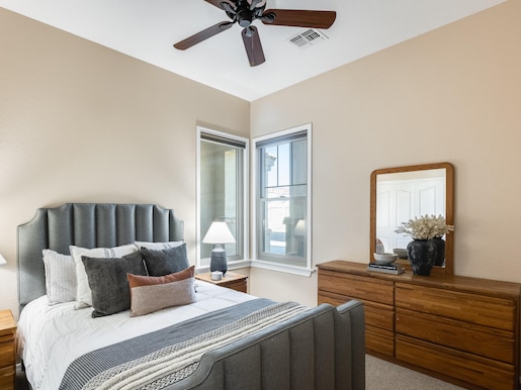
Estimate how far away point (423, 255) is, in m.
2.52
